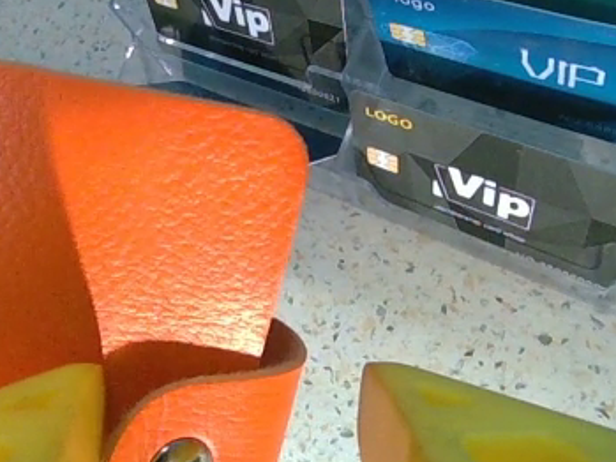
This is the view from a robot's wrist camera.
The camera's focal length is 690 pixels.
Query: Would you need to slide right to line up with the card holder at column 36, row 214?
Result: nope
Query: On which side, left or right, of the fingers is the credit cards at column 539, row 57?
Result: right
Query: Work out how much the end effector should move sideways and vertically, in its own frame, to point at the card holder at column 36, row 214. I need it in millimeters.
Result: left: 25 millimeters / up: 25 millimeters
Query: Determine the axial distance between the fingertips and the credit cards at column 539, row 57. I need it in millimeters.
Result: ~100 millimeters
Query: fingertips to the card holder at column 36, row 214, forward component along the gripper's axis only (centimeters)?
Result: ~0.6 centimeters
